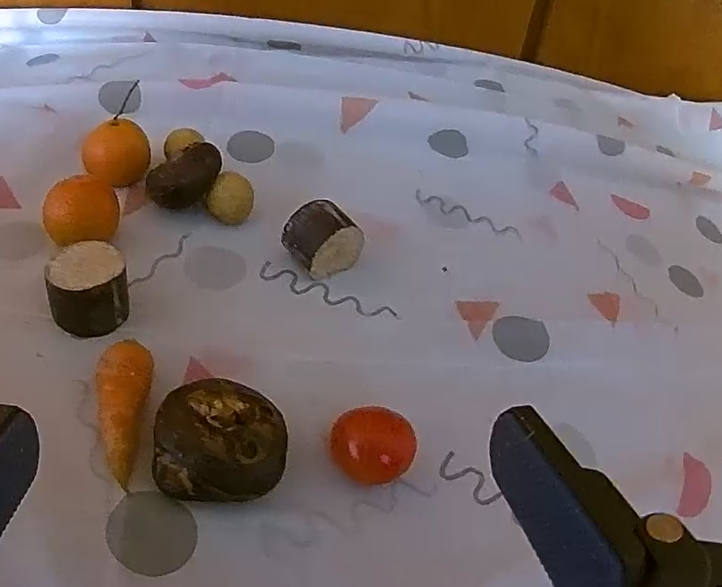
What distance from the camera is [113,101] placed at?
13.08 inches

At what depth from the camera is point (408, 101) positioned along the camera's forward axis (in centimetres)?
36.9

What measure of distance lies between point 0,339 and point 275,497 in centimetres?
13.2

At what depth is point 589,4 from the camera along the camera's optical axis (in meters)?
0.466

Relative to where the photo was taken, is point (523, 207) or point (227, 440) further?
point (523, 207)

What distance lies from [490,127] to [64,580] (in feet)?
1.216

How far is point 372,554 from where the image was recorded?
174mm

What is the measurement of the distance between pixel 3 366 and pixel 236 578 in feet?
0.410

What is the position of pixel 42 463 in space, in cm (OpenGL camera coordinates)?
(-10.9, -6.3, -16.5)

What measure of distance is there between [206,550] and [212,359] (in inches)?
3.29

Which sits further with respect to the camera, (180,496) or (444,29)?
(444,29)

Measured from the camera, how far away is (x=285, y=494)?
7.27 inches

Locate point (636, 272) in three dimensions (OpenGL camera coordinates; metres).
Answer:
(0.180, 0.010, -0.327)

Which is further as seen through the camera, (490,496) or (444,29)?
(444,29)

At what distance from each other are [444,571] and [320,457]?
6.3 centimetres

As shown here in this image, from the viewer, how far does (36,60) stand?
0.383 metres

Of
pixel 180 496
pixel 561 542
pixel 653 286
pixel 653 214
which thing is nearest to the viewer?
pixel 561 542

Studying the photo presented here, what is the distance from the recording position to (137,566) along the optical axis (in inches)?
5.91

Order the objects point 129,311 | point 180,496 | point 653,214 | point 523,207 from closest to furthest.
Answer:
point 180,496 → point 129,311 → point 523,207 → point 653,214

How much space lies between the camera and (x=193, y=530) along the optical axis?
0.165 m

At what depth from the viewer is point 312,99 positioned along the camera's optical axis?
356 millimetres

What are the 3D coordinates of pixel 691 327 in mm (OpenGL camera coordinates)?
(206, -25, -297)

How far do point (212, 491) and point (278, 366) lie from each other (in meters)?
0.071
